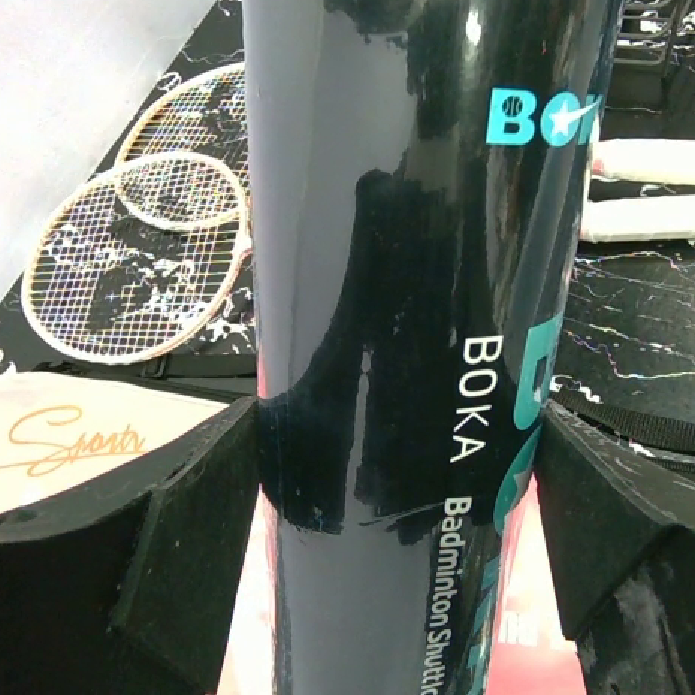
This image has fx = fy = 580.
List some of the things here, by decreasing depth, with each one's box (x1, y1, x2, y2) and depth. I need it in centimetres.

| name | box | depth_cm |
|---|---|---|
| badminton racket | [115, 63, 250, 196] | 58.3 |
| badminton racket | [21, 154, 251, 365] | 52.2 |

